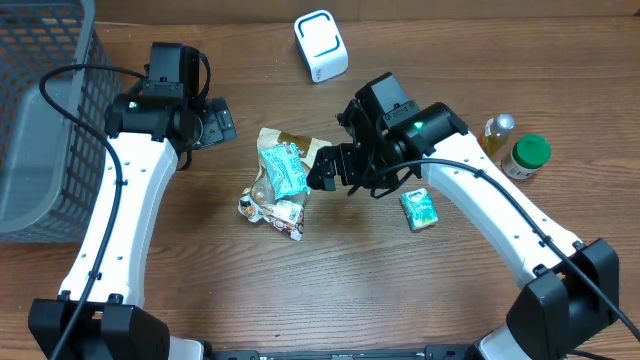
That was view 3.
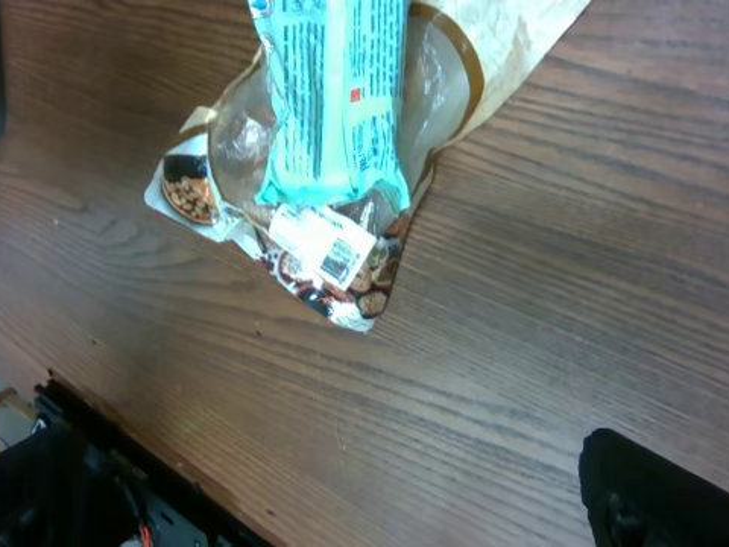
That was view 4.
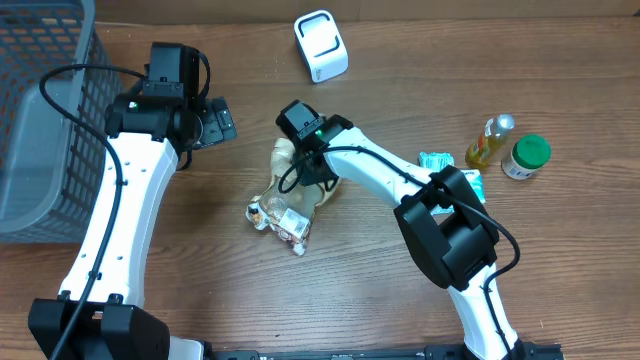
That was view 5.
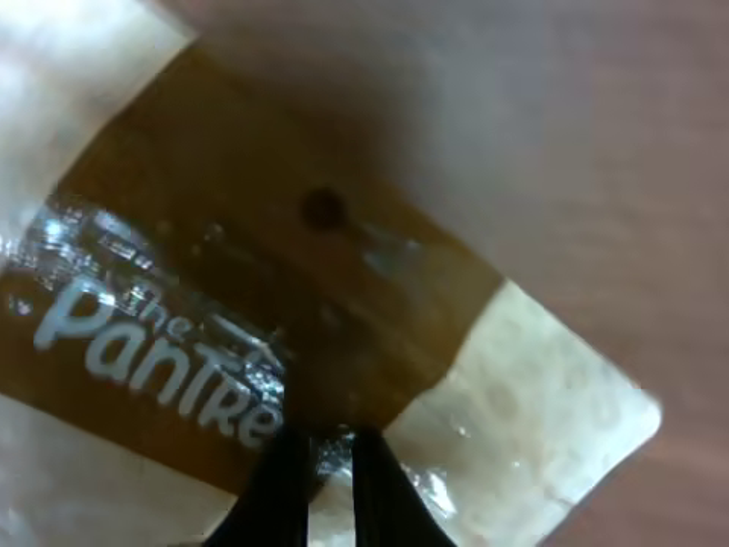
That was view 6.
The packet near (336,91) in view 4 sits 0.19 m from the camera.
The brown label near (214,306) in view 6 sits 0.09 m from the camera.
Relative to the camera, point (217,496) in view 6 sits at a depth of 0.10 m.
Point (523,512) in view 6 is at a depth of 0.10 m.
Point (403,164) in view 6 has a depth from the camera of 0.09 m.
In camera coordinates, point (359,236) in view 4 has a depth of 0.23 m.
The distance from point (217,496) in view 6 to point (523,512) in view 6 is 0.06 m.
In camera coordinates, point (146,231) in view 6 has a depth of 0.09 m.
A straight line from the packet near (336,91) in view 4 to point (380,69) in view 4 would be 0.02 m long.
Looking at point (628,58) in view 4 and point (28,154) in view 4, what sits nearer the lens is point (628,58) in view 4.
